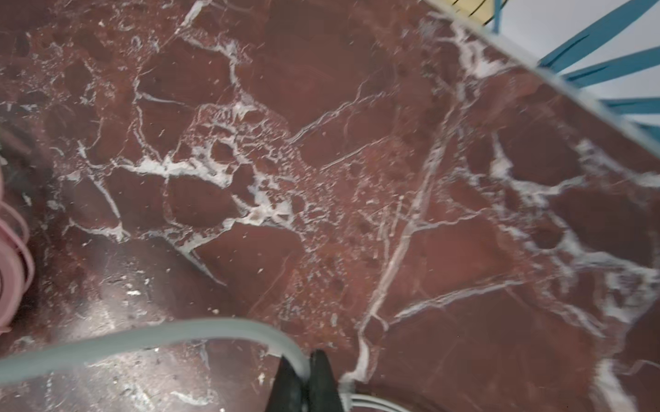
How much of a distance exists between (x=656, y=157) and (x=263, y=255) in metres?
0.367

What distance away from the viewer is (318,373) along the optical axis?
83mm

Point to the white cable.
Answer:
(134, 337)

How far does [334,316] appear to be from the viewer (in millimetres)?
279

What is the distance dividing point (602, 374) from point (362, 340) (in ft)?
0.634

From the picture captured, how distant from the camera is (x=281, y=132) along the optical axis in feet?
0.984

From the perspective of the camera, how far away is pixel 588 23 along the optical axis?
0.950 feet

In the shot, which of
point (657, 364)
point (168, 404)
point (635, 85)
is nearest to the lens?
point (168, 404)

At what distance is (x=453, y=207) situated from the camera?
11.67 inches

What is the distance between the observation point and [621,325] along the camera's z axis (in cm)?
28.8

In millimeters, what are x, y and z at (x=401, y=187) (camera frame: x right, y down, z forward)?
(65, -17, 297)

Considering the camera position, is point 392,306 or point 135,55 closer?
point 392,306

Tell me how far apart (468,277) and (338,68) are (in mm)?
220

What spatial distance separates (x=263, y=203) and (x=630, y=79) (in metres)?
0.354

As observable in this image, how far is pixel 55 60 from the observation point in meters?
0.301

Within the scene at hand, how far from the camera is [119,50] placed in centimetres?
30.5

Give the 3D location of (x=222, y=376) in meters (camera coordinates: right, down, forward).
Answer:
(-0.093, 0.136, 0.267)

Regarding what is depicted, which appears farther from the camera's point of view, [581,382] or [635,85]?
[635,85]
